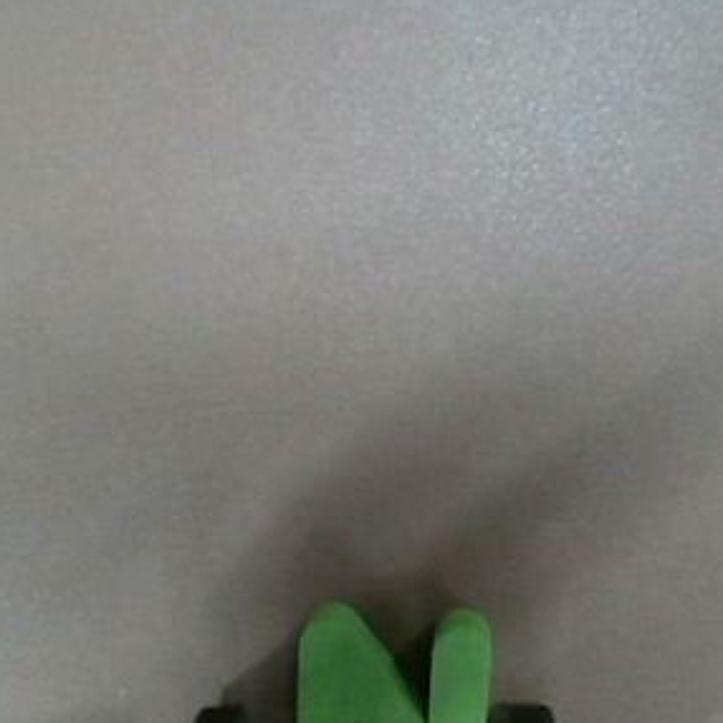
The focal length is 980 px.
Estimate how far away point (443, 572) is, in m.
0.153
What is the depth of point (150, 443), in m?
0.150
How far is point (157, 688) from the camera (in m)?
0.155
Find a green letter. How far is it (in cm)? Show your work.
Pixel: (352, 686)
Edges: (299, 708), (486, 716)
Apparent size = sqrt((486 - 299)^2 + (716 - 708)^2) = 187 px
True size ≈ 2.8 cm
Distance from the camera = focal length * true size / apparent size = 980 * 2.8 / 187 = 14.7 cm
